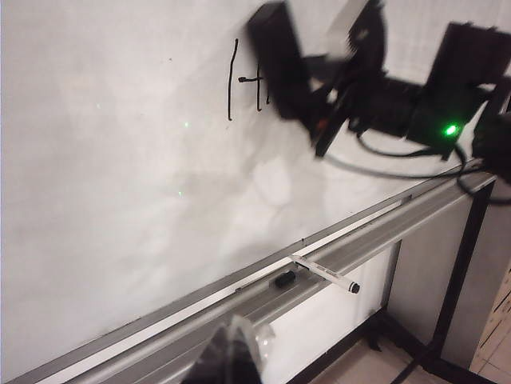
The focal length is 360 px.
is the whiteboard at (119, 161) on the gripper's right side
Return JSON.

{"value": false}

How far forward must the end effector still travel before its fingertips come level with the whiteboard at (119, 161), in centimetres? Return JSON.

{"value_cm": 25.1}

